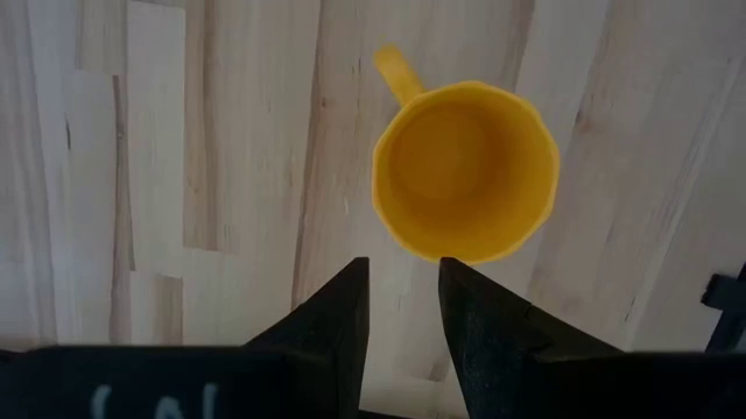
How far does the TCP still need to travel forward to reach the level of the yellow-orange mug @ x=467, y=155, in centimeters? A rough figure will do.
17cm

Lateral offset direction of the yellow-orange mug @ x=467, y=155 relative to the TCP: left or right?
Right

